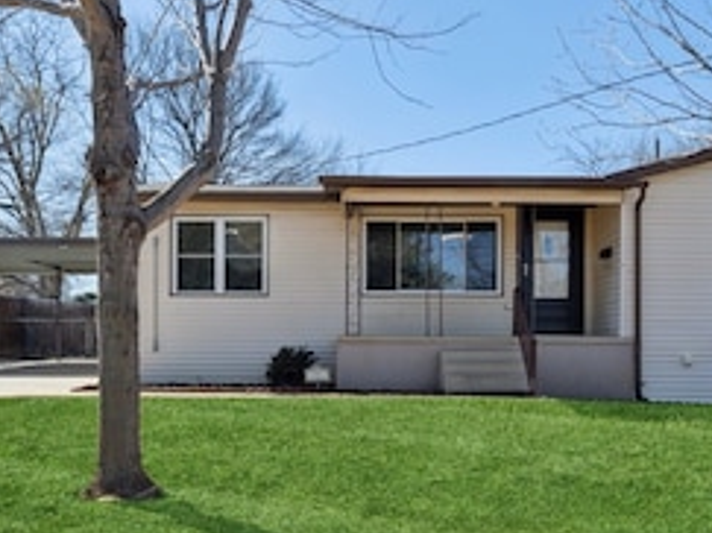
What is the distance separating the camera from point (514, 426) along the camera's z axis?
826 cm

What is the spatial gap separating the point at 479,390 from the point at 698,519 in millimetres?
6983

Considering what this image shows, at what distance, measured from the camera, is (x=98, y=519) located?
5.12 meters

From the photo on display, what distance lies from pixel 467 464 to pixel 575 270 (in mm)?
8184

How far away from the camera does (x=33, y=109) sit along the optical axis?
94.8 ft

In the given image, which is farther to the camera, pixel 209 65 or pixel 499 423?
pixel 499 423

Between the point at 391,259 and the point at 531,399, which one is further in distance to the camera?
the point at 391,259

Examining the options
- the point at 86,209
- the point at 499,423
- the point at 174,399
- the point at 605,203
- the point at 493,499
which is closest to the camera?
the point at 493,499

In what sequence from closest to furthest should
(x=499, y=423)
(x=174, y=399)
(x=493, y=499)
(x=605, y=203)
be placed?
(x=493, y=499) < (x=499, y=423) < (x=174, y=399) < (x=605, y=203)

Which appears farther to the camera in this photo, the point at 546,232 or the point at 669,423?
the point at 546,232

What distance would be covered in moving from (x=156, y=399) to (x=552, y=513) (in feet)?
20.5

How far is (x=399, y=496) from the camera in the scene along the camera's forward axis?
18.8ft

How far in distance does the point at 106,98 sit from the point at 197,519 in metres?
2.79

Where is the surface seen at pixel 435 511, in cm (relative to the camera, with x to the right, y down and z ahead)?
(50, 156, 538)

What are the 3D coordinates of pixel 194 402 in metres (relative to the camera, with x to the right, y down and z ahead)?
(-1.88, 1.63, 10.20)

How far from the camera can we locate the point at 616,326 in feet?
41.8

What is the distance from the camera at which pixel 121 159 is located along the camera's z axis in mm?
5813

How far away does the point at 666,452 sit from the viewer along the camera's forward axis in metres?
6.93

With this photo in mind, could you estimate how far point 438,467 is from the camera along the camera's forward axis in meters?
6.54

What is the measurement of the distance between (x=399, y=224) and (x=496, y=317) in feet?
6.97

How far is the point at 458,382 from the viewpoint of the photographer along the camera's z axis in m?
12.2

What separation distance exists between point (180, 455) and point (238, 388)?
6199mm

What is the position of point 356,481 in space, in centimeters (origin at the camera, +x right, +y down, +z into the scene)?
(0, 155, 610)
